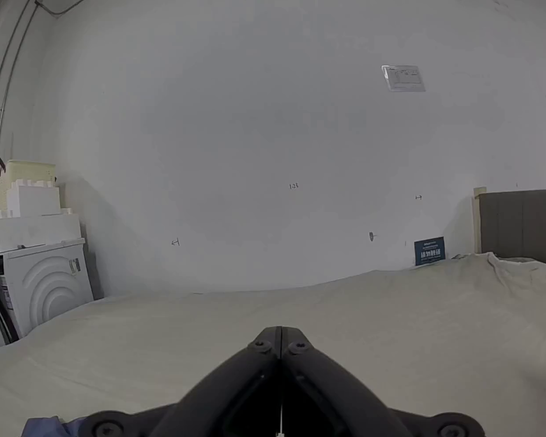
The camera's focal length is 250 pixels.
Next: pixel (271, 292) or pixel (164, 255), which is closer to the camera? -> Pixel (271, 292).
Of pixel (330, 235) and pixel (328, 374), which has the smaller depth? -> Pixel (328, 374).
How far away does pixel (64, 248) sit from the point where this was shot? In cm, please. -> About 104.4 centimetres.
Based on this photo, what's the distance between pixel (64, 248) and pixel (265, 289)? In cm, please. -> About 111.6 centimetres.
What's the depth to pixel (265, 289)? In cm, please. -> About 119.4 centimetres.
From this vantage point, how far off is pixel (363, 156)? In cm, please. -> About 111.9 centimetres.
